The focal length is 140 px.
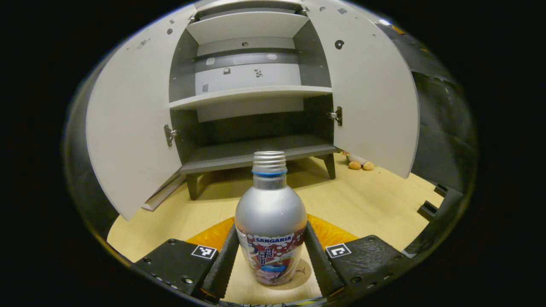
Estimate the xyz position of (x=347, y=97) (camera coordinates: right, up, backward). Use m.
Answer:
(0.188, 0.167, -0.274)

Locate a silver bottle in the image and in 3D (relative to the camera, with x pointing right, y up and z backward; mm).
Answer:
(271,204), at (-1, -35, -81)

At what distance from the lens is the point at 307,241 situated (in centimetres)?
8.8

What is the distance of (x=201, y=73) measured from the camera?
0.443 metres

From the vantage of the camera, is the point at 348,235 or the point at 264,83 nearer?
the point at 348,235

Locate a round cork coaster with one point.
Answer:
(303, 270)

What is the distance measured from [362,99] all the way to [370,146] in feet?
0.387

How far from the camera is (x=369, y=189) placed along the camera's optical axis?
0.336 metres

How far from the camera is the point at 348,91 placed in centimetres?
26.1

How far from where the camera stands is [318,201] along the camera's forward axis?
331 mm

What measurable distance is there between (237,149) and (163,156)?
0.231 metres

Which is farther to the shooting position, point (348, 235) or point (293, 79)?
point (293, 79)

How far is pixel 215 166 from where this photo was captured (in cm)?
31.1

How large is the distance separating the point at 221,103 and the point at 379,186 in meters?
0.685

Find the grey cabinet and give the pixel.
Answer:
(251, 91)

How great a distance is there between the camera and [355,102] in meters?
0.255

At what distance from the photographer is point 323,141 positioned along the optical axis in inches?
16.58

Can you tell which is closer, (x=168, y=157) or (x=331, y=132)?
(x=168, y=157)

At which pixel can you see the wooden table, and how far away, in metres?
(362, 204), 0.283 metres

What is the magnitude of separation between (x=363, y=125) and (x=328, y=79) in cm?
21.6

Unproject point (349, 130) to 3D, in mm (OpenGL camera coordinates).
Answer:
(195, 73, -298)
